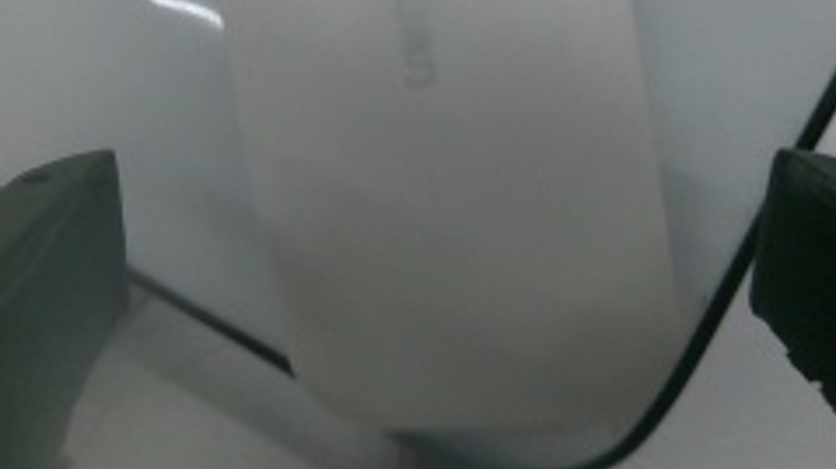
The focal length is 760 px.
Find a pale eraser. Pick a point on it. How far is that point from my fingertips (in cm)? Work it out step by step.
Where the fingertips would meet: at (433, 180), depth ~ 11.2 cm
Pale eraser: at (438, 85), depth ~ 11.6 cm
Forward = object depth - fingertip depth = 11.6 - 11.2 = 0.4 cm
Right of the fingertips ~ 0.1 cm
Down from the fingertips ~ -1.4 cm
Straight-line distance = sqrt(forward**2 + right**2 + down**2) = sqrt(0.4**2 + 0.1**2 + (-1.4)**2) = 1.5 cm
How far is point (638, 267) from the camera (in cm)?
11.6
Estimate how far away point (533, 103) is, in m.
0.114
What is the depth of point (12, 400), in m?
0.064
